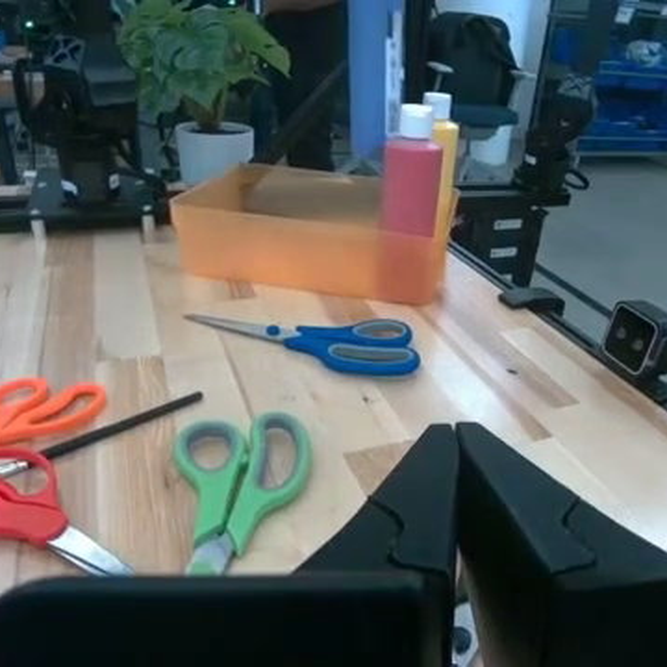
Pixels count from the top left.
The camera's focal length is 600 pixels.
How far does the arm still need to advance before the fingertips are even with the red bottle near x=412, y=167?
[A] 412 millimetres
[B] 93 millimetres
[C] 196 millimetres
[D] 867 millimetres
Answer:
A
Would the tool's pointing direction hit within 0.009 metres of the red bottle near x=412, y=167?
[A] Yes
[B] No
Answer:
B
